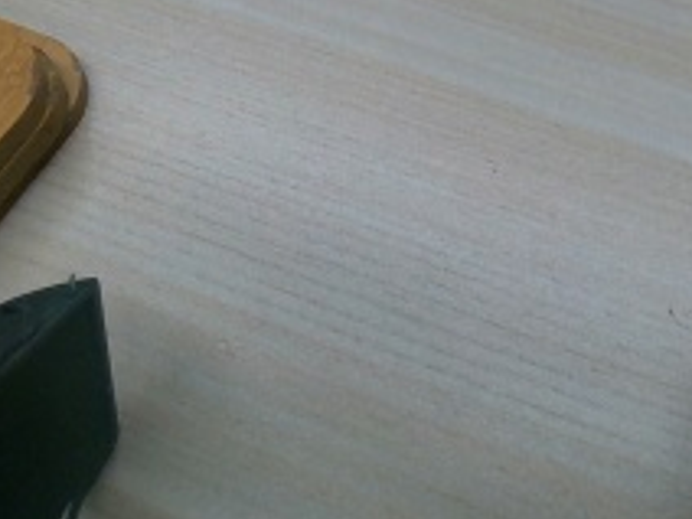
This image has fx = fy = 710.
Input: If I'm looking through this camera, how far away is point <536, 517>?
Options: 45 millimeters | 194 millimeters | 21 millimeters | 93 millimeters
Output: 93 millimeters
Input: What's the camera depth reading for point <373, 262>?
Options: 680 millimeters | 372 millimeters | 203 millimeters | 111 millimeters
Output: 111 millimeters
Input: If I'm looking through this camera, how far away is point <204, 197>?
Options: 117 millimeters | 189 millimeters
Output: 117 millimeters
